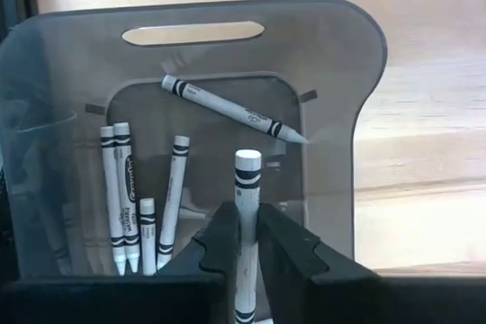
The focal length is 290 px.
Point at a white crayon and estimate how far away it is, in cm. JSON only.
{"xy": [177, 86], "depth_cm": 17.2}
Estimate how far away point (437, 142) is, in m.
0.19
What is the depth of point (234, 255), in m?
0.07
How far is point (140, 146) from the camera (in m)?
0.18
